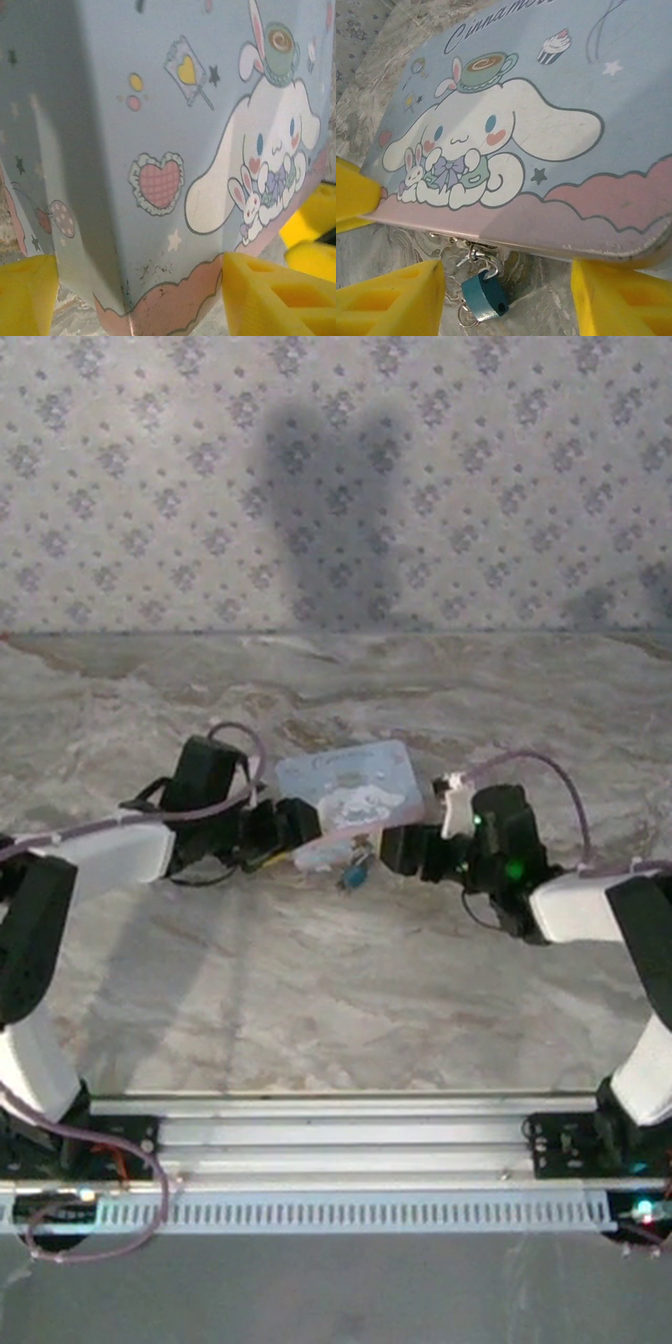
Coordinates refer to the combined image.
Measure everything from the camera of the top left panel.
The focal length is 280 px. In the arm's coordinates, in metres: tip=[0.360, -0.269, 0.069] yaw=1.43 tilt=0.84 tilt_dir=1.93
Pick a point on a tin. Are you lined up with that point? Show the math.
Tin: at (151, 136)
Going straight down, the gripper lands at: (137, 270)
Offset right in the image ≈ -0.015 m (as if seen from straight overhead; perspective puts the point's pixel right of the landing spot)
Offset up in the image ≈ 0.044 m
Image right, in the arm's axes = (cos(yaw), sin(yaw)) = (cos(1.43), sin(1.43)) = (0.140, 0.990)
Image up, in the arm's axes = (-sin(yaw), cos(yaw)) = (-0.990, 0.140)
Move = offset right × image right + offset up × image up = -0.015 × (0.140, 0.990) + 0.044 × (-0.990, 0.140) = (-0.046, -0.009) m
Goal = tip + move = (0.360, -0.269) + (-0.046, -0.009) = (0.314, -0.278) m
Distance to move = √((-0.046)² + (-0.009)²) = 0.047 m
Lined up (within 0.02 m)? 0.047 ≥ 0.02, so no
